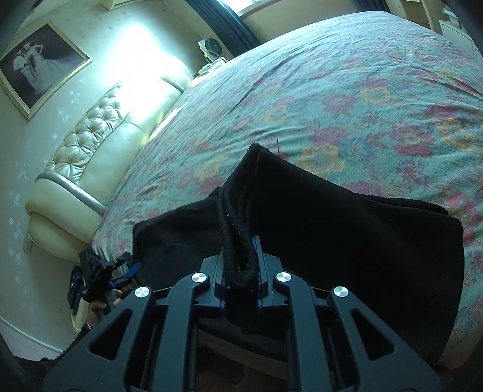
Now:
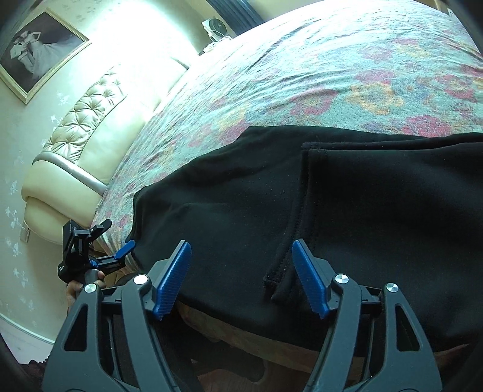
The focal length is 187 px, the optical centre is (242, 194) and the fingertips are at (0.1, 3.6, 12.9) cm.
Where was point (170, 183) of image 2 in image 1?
[161, 224]
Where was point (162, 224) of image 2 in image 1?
[156, 256]
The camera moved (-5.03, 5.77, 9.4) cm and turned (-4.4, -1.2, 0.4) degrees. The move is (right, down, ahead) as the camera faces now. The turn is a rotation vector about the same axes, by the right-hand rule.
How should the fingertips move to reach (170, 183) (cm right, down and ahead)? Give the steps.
Match in image 1: (161, 224)
Lens distortion: too large to triangulate
Depth ≈ 30.2 cm
Right of the camera ≈ -12.3 cm
Down from the camera ≈ -2.0 cm
Offset = (right, down, depth) − fingertips = (-12.3, -2.0, 30.2) − (0.1, 3.6, 12.9) = (-12.4, -5.6, 17.3) cm
Would closing now pinch that exact spot? no
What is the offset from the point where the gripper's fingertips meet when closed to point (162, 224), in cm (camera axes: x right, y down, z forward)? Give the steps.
Match in image 1: (156, 256)
Lens distortion: too large to triangulate
Depth ≈ 26.9 cm
Right of the camera ≈ -12.4 cm
Down from the camera ≈ 4.7 cm
Offset = (right, down, depth) − fingertips = (-12.4, 4.7, 26.9) − (0.1, 3.6, 12.9) = (-12.5, 1.1, 14.0) cm
Would closing now pinch that exact spot? no
